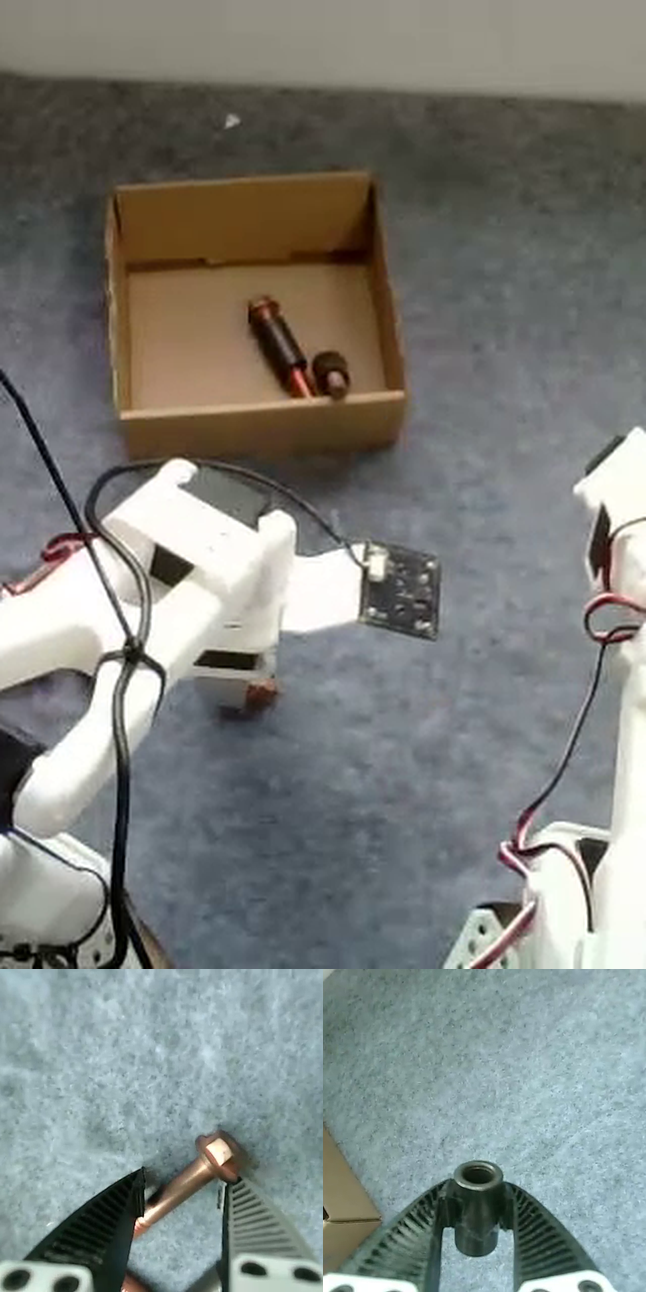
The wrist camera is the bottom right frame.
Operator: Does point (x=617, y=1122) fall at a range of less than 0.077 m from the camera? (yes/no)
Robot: no
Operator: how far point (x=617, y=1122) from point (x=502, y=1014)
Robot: 0.123 m
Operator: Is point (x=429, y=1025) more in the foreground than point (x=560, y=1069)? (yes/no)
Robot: no
